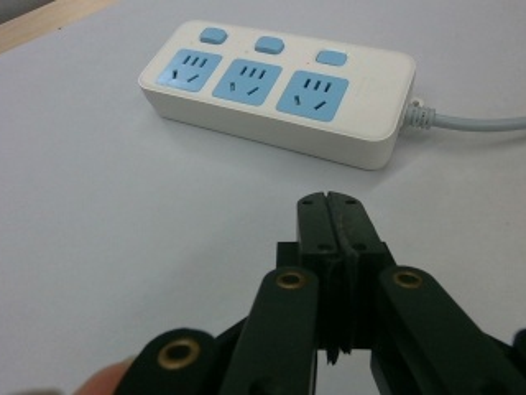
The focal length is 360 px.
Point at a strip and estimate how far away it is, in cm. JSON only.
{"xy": [278, 91], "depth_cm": 21.1}
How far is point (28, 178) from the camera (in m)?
0.237
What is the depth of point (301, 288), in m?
0.070
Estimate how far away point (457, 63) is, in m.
0.249
